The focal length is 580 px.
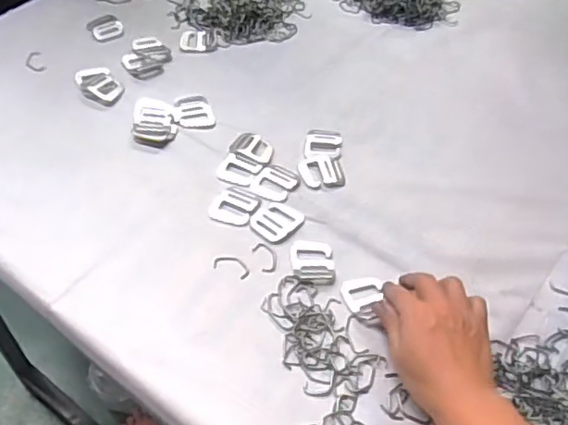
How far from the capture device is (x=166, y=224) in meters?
0.581

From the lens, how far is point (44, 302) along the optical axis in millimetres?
515

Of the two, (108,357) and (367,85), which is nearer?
(108,357)

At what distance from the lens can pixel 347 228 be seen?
1.915 feet

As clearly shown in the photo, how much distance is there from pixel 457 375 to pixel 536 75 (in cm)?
51.2

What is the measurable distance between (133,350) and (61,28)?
1.618 feet

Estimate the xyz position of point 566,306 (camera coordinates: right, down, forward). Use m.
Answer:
(0.265, 0.088, 0.546)

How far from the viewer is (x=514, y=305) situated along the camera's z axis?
1.790ft

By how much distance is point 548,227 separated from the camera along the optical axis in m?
0.606

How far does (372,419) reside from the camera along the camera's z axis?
0.465m

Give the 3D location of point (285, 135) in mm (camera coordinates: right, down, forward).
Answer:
(2, -88, 661)

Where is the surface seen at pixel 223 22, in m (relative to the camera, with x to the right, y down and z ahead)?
(-0.083, -0.260, 0.796)

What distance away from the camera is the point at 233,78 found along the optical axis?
726 millimetres

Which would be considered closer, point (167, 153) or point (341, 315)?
point (341, 315)

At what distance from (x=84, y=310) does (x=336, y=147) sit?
318 millimetres

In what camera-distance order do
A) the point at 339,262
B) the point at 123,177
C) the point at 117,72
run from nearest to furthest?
1. the point at 339,262
2. the point at 123,177
3. the point at 117,72

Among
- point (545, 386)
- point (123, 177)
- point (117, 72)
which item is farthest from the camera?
point (117, 72)

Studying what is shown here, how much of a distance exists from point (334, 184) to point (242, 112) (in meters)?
0.147

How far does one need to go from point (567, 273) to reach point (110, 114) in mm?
517

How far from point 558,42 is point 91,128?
65.4 centimetres

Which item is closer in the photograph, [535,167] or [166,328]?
[166,328]

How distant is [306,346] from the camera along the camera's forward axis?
0.500 meters

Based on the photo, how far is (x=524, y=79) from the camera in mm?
766
